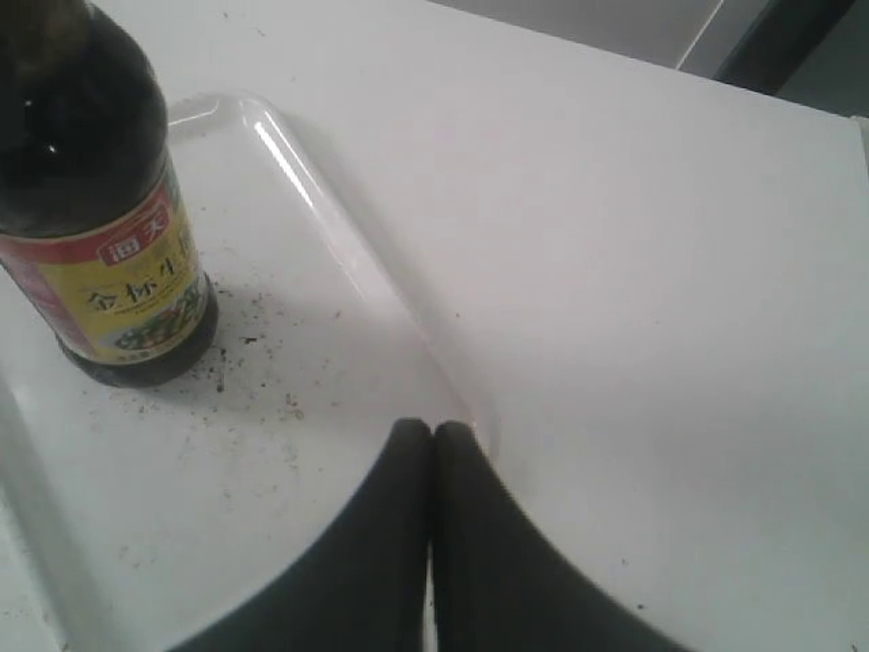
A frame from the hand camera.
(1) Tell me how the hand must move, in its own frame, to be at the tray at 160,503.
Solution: You'd move 0.113 m left, 0.109 m down and 0.137 m forward.
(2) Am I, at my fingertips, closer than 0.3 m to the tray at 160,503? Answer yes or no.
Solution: yes
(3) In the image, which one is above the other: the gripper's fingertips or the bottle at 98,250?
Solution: The bottle at 98,250 appears above the gripper's fingertips in the image.
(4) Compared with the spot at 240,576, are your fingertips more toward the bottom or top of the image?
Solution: The fingertips are nearer the top of the image than the spot at 240,576.
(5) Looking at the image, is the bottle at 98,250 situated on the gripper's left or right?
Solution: The answer is left.
